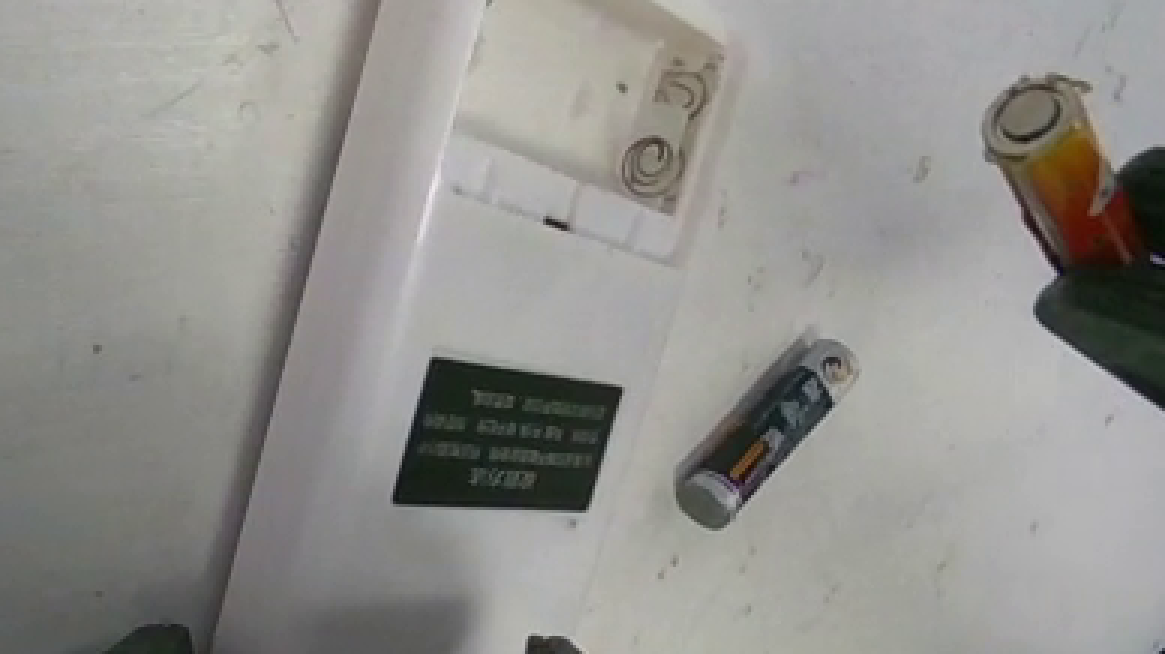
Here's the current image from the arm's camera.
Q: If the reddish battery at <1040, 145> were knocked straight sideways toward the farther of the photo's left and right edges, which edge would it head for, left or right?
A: Left.
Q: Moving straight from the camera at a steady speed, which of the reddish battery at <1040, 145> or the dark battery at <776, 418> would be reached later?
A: The dark battery.
